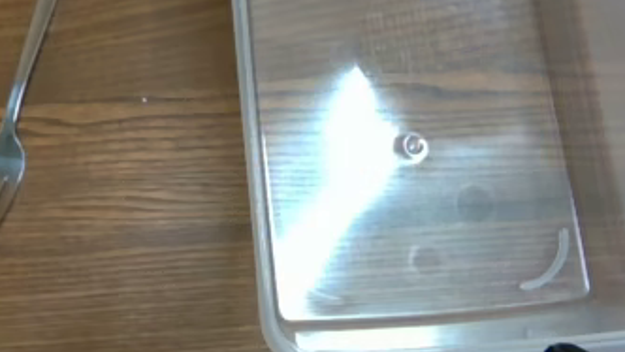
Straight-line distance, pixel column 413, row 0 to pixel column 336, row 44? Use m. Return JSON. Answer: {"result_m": 0.05}
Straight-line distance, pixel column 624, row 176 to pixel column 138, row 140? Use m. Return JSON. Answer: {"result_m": 0.25}
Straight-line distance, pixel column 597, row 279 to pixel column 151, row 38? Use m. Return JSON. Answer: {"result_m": 0.26}
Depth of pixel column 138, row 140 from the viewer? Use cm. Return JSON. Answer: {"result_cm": 31}
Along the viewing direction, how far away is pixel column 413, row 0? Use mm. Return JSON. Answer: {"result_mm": 345}
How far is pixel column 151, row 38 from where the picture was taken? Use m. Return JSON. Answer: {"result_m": 0.32}
